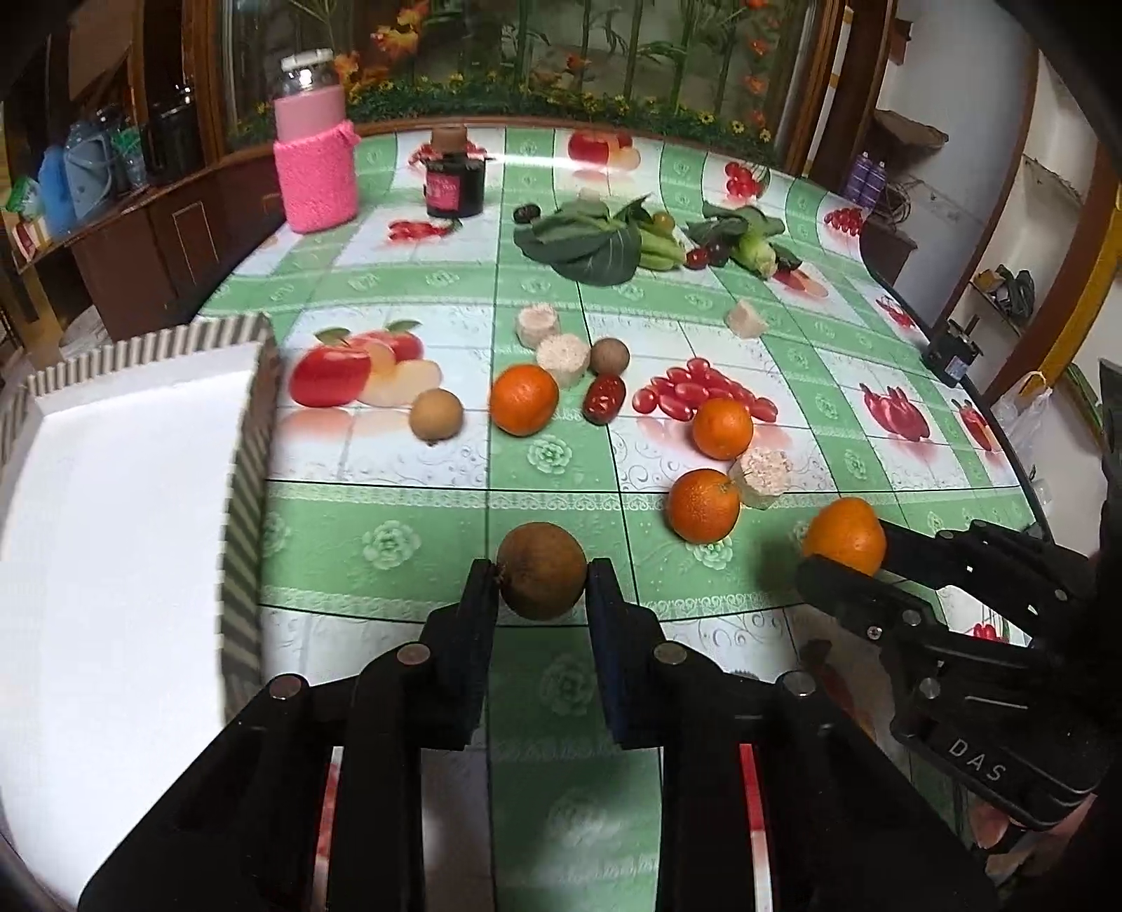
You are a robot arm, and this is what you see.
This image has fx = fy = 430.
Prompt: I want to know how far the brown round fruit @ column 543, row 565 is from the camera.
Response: 11.0 centimeters

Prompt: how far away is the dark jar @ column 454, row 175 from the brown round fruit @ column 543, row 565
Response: 36.5 centimeters

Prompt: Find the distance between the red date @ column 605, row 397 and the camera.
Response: 20.5 centimeters

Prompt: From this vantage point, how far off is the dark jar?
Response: 32.4 centimeters

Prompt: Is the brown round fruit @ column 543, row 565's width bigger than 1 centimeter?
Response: yes

